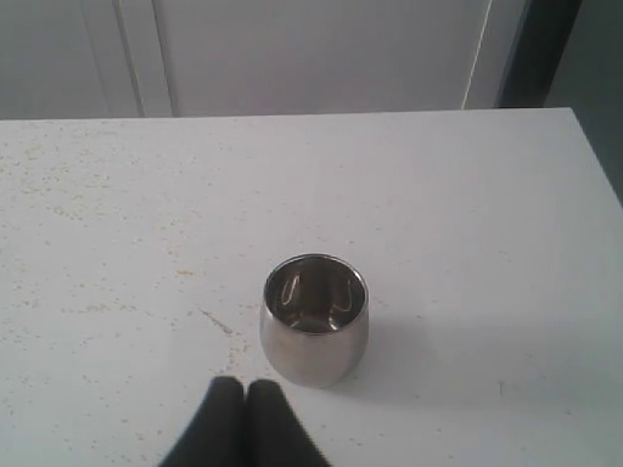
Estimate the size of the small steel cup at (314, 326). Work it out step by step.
True size ≈ 9.4 cm
Edge pixels: (314, 254), (314, 386)
Apparent size = 386 - 254 = 132 px
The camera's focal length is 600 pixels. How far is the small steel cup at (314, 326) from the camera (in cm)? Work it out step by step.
Depth = focal length * true size / apparent size = 600 * 9.4 / 132 = 42.7 cm
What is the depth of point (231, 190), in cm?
59.1
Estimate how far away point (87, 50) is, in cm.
93.4
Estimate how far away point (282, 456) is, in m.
0.086
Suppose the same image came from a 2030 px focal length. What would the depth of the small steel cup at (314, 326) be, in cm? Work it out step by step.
Depth = focal length * true size / apparent size = 2030 * 9.4 / 132 = 144.6 cm
